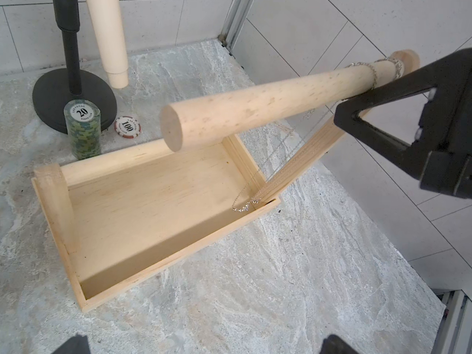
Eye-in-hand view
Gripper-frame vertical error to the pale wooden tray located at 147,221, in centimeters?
The gripper should go 8.0 centimeters down.
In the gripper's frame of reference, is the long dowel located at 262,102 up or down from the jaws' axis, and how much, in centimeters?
You'd move 7.4 centimeters up.
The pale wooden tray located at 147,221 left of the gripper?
yes
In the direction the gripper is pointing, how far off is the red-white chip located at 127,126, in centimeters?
32.5 centimeters forward.
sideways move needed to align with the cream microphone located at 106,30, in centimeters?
Maybe 10.0 centimeters to the left.
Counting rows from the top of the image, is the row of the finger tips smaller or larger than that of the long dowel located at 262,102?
The row number is larger for the finger tips.
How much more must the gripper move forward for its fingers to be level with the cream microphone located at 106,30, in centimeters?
About 24.2 centimeters along the axis.
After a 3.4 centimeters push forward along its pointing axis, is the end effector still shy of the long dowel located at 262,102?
yes
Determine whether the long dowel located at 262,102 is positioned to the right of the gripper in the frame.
yes
